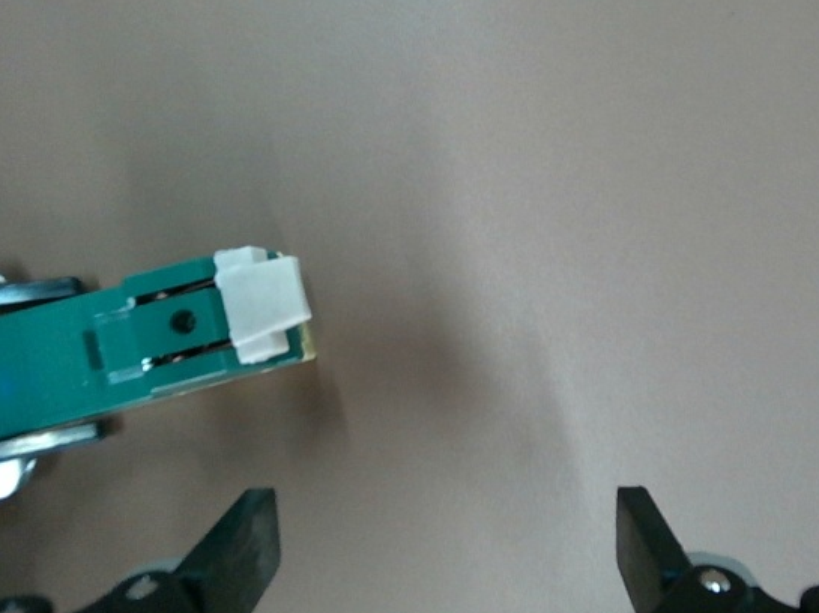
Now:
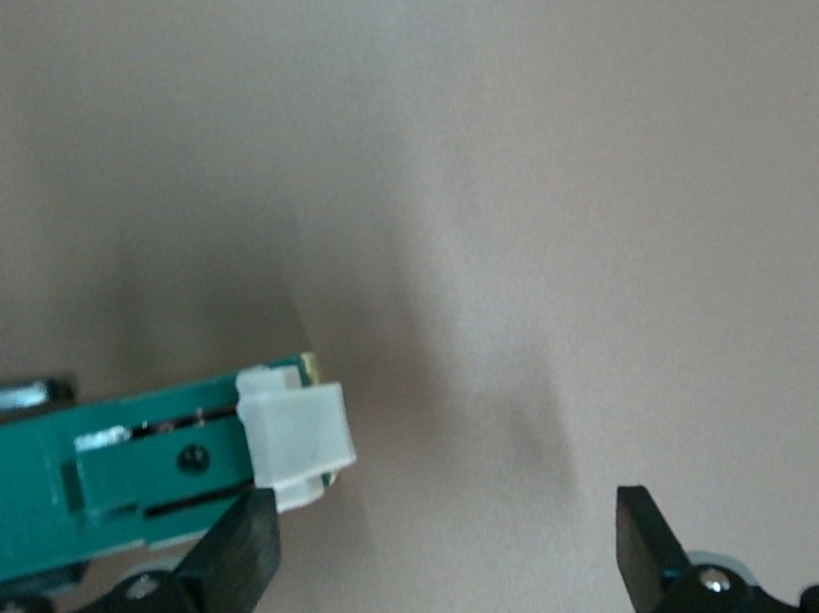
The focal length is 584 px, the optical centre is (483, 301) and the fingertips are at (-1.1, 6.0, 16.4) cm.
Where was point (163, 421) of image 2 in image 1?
[159, 291]
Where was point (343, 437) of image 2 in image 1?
[299, 298]
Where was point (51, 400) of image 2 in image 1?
[77, 292]
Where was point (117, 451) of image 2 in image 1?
[125, 317]
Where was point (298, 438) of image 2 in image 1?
[263, 299]
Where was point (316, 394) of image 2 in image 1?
[277, 264]
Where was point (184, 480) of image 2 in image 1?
[176, 338]
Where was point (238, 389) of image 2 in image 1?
[215, 264]
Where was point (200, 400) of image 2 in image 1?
[187, 274]
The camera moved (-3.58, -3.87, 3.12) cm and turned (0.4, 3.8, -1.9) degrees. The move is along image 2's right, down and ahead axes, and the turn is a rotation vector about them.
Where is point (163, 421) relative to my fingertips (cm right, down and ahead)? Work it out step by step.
In image 1: (159, 291)
Lens distortion: small
Corrected for the turn = (159, 291) rotated by (-0.4, -3.8, 1.9) degrees = (107, 283)
Shift in y = 283 - 421 = -138 px
Pixels from centre = 283 - 301 = -18 px
Depth = (focal length * move down - pixels from centre * move ahead) / shift = (584 * (-3.87) - (-18) * 3.12) / (-138) = (-2260.08 - (-56.16)) / (-138) = -2203.92 / (-138) = 16.0 cm
Right of the camera = (x - centre x) * depth / focal length = (163 - 483) * 16.0 / 584 = -8.8 cm
Down from the camera = (y - centre y) * depth / focal length = (421 - 301) * 16.0 / 584 = 3.3 cm
From the fingertips = (right, down, depth) - fingertips = (-8.8, 3.3, 16.0) - (-1.1, 6.0, 16.4) = (-7.7, -2.7, -0.4) cm
Would closing now pinch that exact spot? no
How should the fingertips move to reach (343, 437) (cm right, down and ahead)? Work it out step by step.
In image 1: (299, 298)
Lens distortion: small
Corrected for the turn = (299, 298) rotated by (-0.4, -3.8, 1.9) degrees = (256, 295)
Shift in y = 295 - 437 = -142 px
Pixels from centre = 295 - 301 = -6 px
Depth = (focal length * move down - pixels from centre * move ahead) / shift = (584 * (-3.87) - (-6) * 3.12) / (-142) = (-2260.08 - (-18.72)) / (-142) = -2241.36 / (-142) = 15.8 cm
Right of the camera = (x - centre x) * depth / focal length = (343 - 483) * 15.8 / 584 = -3.8 cm
Down from the camera = (y - centre y) * depth / focal length = (437 - 301) * 15.8 / 584 = 3.7 cm
From the fingertips = (right, down, depth) - fingertips = (-3.8, 3.7, 15.8) - (-1.1, 6.0, 16.4) = (-2.7, -2.3, -0.6) cm
Would closing now pinch that exact spot? no
